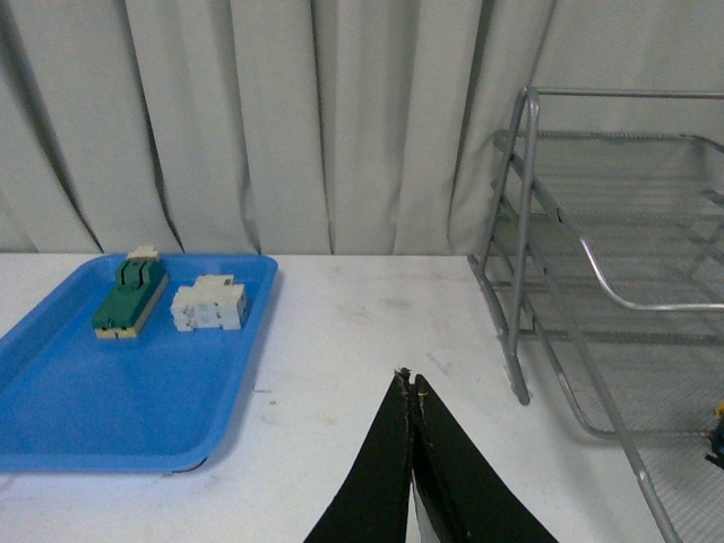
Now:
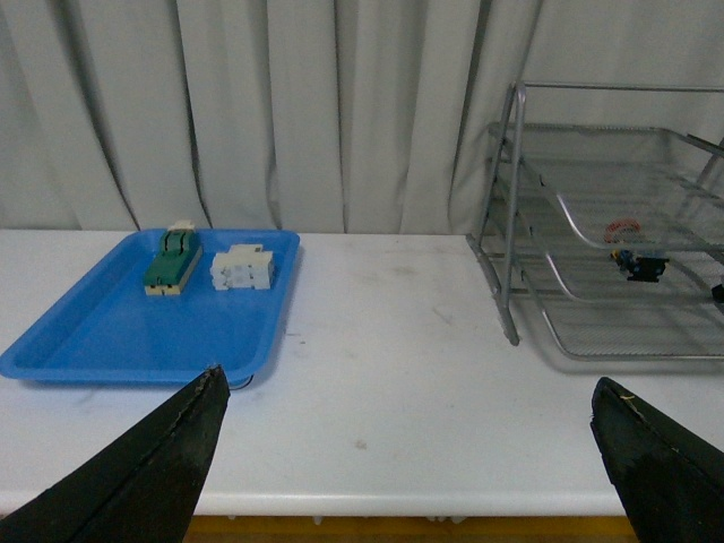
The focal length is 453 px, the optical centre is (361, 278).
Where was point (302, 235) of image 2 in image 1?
[282, 259]
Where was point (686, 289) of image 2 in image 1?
out of view
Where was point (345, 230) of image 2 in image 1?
[332, 250]
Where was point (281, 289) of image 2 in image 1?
[252, 330]
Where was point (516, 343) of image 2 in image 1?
[526, 402]
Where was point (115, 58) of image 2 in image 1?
[55, 62]
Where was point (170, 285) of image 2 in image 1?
[124, 327]
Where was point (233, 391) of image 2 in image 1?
[183, 475]
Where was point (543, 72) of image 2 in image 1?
[558, 74]
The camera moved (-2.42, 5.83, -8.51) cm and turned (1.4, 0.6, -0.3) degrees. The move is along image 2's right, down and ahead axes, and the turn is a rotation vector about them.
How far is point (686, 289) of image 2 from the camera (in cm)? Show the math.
Same point in image 1: out of view, so can't triangulate
Depth by eye ≈ 58.3 cm
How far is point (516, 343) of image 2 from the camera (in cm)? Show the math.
Same point in image 1: (526, 402)
Lens distortion: small
Corrected for the turn = (526, 402) rotated by (-1.4, -0.6, 0.3) degrees = (521, 414)
Disparity in y = 414 - 343 = 71 px
Pixels from centre = 414 - 278 = 136 px
Depth = (focal length * move down - pixels from centre * move ahead) / disparity = (453 * 5.83 - 136 * (-8.51)) / 71 = (2640.99 - (-1157.36)) / 71 = 3798.35 / 71 = 53.5 cm
